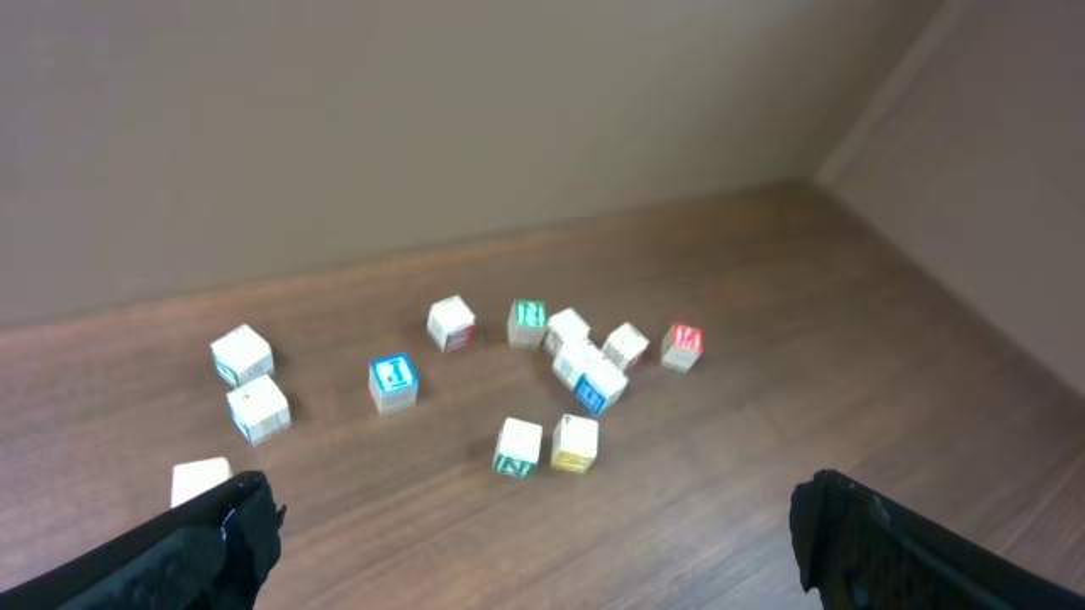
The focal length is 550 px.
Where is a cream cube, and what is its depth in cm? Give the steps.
Location: (239, 349)
Opposite edges: (232, 331), (252, 380)
Size in pixels = √((252 − 232)² + (380 − 331)²) = 53 px
Real size ≈ 4.1 cm
Distance from the camera = focal length × real size ÷ size in pixels = 550 × 4.1 ÷ 53 = 42.5 cm
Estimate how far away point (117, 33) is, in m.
0.308
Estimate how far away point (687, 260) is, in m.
0.686
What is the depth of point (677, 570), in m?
0.411
